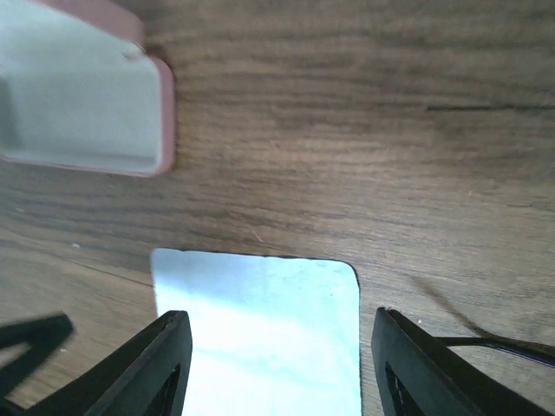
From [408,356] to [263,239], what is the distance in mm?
129

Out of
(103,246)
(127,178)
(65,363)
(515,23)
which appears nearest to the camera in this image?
(515,23)

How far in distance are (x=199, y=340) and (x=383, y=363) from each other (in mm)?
170

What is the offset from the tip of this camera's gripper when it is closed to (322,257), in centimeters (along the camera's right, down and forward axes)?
(2.3, -0.8, 8.6)

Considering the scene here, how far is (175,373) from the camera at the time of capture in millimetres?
83

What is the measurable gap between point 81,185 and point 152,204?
68 millimetres

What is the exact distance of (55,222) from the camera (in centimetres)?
26.7

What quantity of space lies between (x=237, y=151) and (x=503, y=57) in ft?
0.422

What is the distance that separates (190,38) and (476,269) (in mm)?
188

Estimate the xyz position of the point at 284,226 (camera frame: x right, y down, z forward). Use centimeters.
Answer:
(0.5, 1.0, 18.7)

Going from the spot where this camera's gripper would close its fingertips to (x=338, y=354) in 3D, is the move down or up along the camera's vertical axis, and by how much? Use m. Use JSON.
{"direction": "down", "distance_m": 0.048}

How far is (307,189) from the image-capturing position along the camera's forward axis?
177mm

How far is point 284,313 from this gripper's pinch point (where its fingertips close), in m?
0.106

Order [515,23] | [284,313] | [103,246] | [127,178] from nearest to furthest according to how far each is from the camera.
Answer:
[515,23] → [284,313] → [127,178] → [103,246]

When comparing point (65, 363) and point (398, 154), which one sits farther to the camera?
point (65, 363)

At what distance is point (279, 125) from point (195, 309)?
0.133 meters

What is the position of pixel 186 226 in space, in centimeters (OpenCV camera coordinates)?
(-5.7, 1.2, 21.4)

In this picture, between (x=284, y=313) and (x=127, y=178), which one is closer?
(x=284, y=313)

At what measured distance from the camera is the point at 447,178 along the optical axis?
5.89 inches

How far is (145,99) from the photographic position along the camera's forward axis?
0.208 meters

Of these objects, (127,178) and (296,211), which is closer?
(296,211)

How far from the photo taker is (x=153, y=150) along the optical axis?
212mm

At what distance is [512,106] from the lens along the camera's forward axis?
0.135 m

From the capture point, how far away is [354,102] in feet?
0.522

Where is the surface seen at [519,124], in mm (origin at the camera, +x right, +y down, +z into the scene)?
(99, -34, 135)

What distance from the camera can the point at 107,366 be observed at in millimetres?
62

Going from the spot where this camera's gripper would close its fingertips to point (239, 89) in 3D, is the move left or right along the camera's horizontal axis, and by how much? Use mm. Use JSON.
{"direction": "left", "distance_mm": 21}
